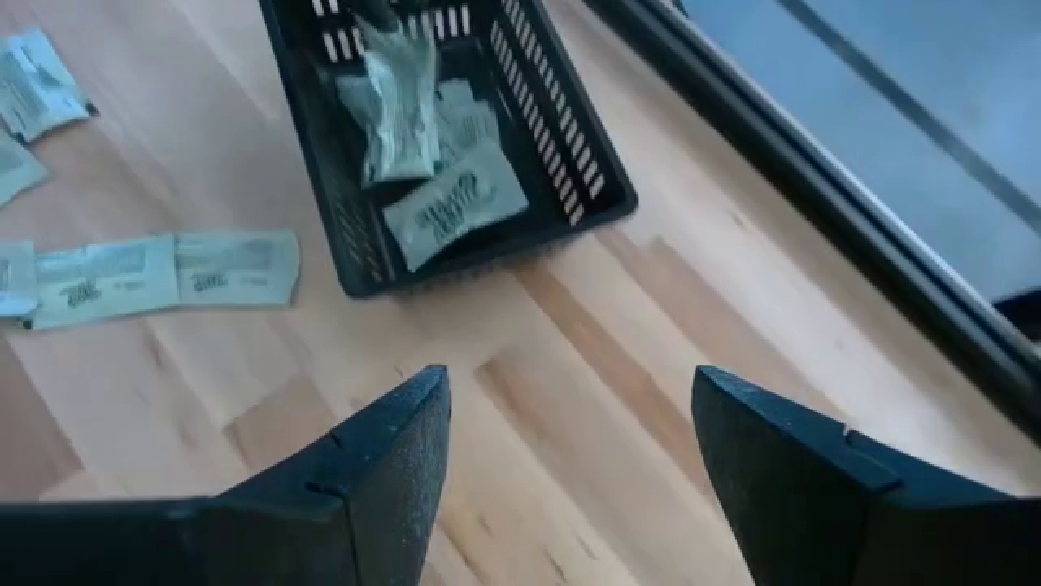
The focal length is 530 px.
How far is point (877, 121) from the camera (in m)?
1.49
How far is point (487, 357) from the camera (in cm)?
23.0
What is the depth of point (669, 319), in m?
0.25
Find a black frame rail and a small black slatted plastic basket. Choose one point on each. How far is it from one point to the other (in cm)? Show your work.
Black frame rail: at (978, 339), depth ≈ 24.5 cm
Small black slatted plastic basket: at (500, 48), depth ≈ 26.6 cm
Difference in the image plane ≈ 26.8 cm
Depth difference = 26.6 - 24.5 = 2.1 cm
Total distance = sqrt(difference in the image plane^2 + depth difference^2) = sqrt(26.8^2 + 2.1^2) = 26.9 cm
